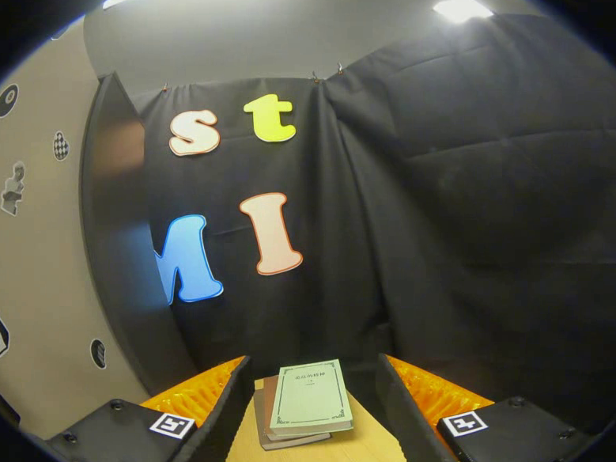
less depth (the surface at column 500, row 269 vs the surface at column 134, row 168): surface at column 134, row 168
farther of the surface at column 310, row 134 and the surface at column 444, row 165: surface at column 310, row 134
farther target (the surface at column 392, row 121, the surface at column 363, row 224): surface at column 363, row 224
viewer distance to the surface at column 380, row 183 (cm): 76.7
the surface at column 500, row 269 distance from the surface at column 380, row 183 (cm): 45.9
